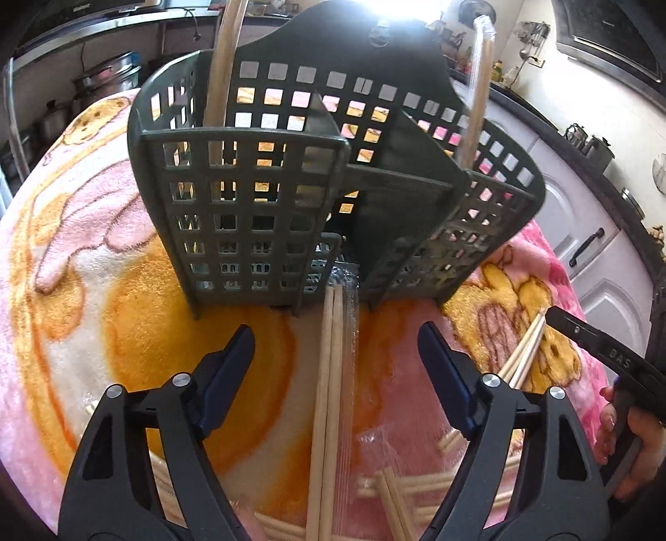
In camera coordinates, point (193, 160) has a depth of 6.2 cm.
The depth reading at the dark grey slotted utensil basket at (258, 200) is 8.2 cm.
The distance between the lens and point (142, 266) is 13.4 cm.
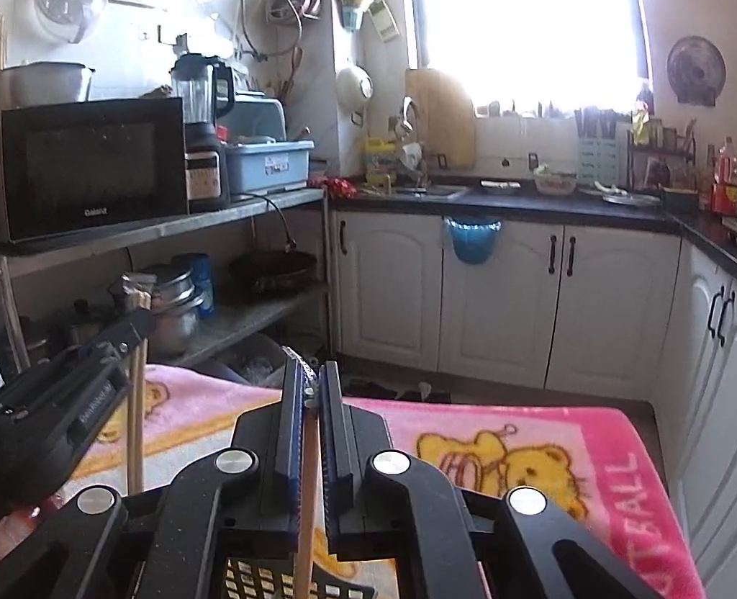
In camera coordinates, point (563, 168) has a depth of 170.5 cm.
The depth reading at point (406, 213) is 150.0 cm.
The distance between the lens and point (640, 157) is 148.5 cm.
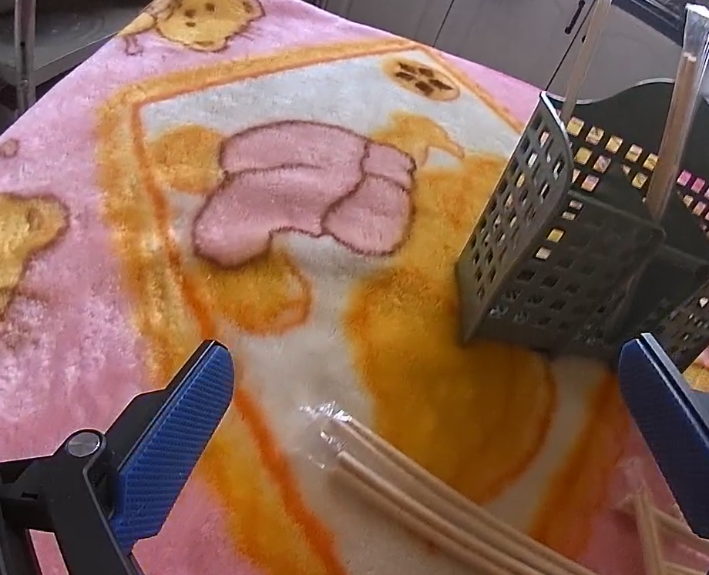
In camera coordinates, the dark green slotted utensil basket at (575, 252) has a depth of 20.6 cm.
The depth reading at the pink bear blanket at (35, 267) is 20.4 cm.
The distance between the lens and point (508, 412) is 23.1 cm.
